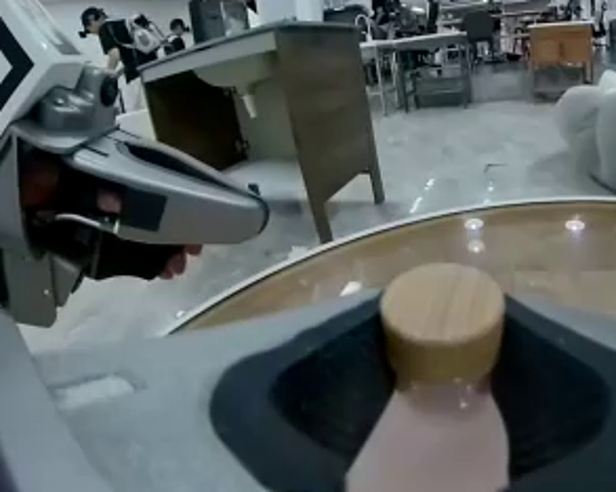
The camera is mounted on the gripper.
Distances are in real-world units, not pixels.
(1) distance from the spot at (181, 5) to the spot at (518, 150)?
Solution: 678.4 cm
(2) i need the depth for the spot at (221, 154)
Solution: 167.3 cm
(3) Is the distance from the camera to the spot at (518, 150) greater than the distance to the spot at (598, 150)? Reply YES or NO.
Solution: YES
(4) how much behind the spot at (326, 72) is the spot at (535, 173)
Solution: 21.7 cm
